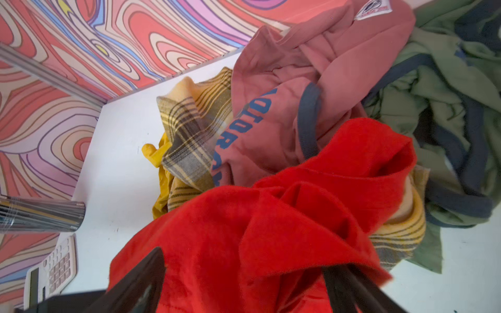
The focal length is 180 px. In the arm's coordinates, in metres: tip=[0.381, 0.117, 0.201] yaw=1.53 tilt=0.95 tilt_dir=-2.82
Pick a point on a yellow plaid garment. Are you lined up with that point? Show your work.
Yellow plaid garment: pixel (401, 232)
Spot straight below the gripper: (297, 241)
Offset right in the picture ~ 0.106 m
Offset up in the picture ~ 0.009 m
Picture right, in the arm's axes = (cos(yaw), sin(yaw)) = (cos(1.53), sin(1.53)) = (0.041, 0.999)
Picture up, in the arm's axes = (-sin(yaw), cos(yaw)) = (-0.999, 0.041)
Move = offset right * picture right + offset up * picture up = 0.106 * (0.041, 0.999) + 0.009 * (-0.999, 0.041) = (-0.005, 0.106) m
New position = tip + move = (0.381, 0.117) + (-0.005, 0.106) = (0.376, 0.223) m
Distance to move = sqrt((-0.005)**2 + 0.106**2) = 0.106 m
Lined up (within 0.02 m)? 0.106 >= 0.02, so no
